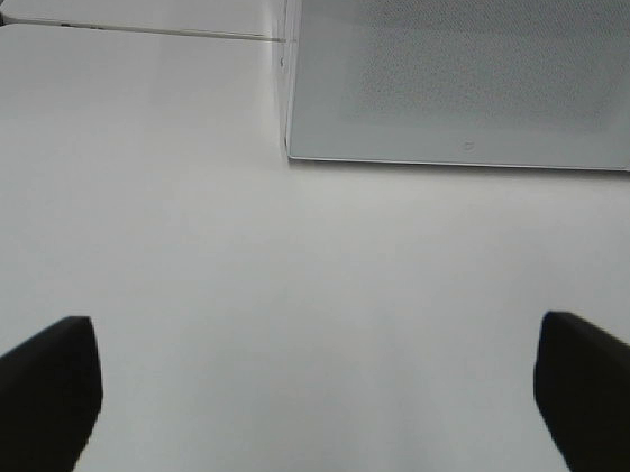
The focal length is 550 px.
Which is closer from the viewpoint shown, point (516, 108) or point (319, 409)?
point (319, 409)

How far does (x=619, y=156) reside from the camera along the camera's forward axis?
0.52m

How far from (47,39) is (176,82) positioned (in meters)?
0.17

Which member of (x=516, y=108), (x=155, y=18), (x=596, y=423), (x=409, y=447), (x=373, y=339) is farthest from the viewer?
(x=155, y=18)

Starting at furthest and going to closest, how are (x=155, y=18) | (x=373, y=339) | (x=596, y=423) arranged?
(x=155, y=18) → (x=373, y=339) → (x=596, y=423)

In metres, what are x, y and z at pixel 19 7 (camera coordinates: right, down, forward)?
(-0.351, -0.272, 0.657)

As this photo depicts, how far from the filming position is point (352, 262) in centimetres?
45.6

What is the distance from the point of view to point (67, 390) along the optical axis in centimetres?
10.8

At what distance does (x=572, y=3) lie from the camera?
0.40 metres

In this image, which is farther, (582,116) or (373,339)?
(582,116)

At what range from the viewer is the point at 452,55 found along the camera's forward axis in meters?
0.43

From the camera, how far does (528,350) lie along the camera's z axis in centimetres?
41.7

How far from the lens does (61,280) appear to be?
42.5 centimetres

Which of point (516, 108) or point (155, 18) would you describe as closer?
point (516, 108)

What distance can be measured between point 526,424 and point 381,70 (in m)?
0.28

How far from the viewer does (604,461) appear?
99mm

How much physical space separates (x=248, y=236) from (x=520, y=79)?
260 mm

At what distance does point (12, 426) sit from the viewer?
9.1cm

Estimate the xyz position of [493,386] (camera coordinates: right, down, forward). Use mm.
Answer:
(126, 106, 397)

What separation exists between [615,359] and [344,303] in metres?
0.34

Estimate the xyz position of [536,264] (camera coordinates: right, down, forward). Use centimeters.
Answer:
(18.7, 2.4, 47.0)

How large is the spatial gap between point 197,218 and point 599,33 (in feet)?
1.16

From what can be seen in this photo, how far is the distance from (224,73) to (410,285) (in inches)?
12.91
